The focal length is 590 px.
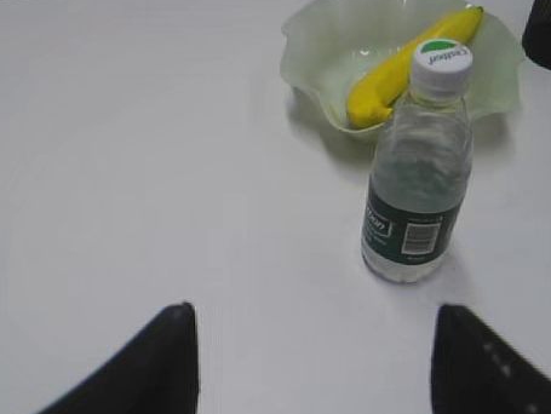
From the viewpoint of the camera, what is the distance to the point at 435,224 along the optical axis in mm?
358

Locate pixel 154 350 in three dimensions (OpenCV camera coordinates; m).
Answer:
(-0.019, 0.023, 0.097)

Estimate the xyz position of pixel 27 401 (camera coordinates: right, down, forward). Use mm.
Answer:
(-145, 113, 362)

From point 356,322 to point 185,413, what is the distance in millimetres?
289

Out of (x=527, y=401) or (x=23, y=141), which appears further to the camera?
(x=23, y=141)

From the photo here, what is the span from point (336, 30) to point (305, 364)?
32.4 centimetres

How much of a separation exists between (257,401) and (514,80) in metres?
0.320

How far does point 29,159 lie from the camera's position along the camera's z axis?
1.622 feet

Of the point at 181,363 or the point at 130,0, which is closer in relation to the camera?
the point at 181,363

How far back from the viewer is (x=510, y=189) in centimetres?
46.3

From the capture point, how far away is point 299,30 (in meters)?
0.529

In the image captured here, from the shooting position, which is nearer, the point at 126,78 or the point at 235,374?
the point at 235,374

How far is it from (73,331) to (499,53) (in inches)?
15.87

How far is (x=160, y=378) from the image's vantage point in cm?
9.5

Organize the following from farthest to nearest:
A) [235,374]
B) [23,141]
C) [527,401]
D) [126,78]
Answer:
1. [126,78]
2. [23,141]
3. [235,374]
4. [527,401]

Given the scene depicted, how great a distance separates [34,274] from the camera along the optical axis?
16.54 inches

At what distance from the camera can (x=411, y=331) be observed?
38.4 centimetres

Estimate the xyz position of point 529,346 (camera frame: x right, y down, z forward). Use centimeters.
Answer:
(16.1, 8.8, 37.5)

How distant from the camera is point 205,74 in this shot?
566mm

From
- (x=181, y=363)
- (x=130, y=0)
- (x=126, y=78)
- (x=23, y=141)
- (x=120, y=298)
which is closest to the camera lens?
(x=181, y=363)

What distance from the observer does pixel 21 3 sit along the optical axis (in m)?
0.651

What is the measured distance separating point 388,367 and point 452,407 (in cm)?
27.4

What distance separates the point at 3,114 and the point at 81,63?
90mm
